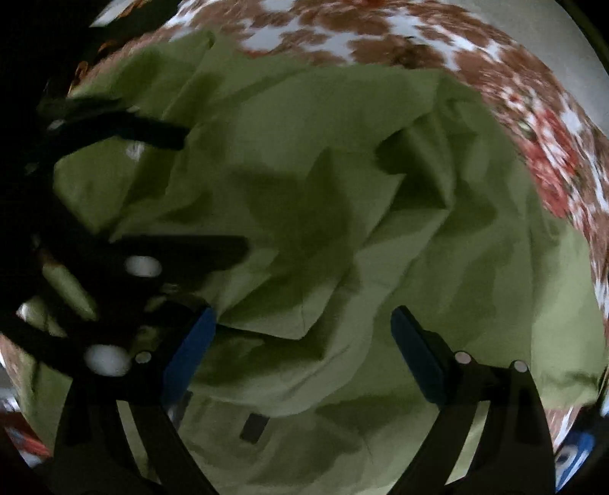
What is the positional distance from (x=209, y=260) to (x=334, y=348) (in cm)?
9.1

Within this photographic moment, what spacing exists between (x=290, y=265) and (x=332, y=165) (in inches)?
3.25

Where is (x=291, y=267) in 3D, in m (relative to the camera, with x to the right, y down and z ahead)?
(-0.008, 0.013, 0.138)

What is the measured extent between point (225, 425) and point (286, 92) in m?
0.262

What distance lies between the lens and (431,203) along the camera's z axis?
5.90 inches

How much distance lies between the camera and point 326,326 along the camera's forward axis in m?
0.133

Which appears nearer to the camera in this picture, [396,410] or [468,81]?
[396,410]

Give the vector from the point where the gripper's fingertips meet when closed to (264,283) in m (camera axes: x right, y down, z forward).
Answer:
(-0.024, -0.014, 0.005)

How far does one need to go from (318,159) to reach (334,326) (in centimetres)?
12.0

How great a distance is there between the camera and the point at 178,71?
0.686 feet

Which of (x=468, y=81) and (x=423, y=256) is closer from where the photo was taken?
(x=423, y=256)

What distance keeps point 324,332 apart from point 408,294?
81 millimetres

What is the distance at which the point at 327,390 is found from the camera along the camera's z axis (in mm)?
151

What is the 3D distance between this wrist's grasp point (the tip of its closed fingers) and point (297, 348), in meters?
0.025

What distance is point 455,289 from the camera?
164 millimetres

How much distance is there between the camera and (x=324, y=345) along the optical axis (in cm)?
12.9

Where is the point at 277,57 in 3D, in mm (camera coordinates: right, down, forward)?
(-28, -196, 183)

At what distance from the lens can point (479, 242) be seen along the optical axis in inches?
6.36

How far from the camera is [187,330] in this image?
8.2cm

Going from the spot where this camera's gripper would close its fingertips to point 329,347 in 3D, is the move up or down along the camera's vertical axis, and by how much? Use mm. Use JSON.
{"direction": "down", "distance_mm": 23}

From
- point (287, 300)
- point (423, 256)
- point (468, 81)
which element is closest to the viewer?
point (287, 300)

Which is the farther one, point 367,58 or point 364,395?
point 367,58

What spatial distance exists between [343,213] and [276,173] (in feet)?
0.177

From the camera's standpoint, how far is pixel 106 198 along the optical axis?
0.610ft

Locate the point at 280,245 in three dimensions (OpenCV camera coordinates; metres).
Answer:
(-0.015, 0.000, 0.144)

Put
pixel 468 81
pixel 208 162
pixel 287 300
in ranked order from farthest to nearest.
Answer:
pixel 468 81
pixel 208 162
pixel 287 300

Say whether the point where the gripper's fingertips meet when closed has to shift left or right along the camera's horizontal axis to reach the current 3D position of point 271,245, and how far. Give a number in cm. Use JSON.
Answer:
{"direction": "left", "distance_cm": 2.1}
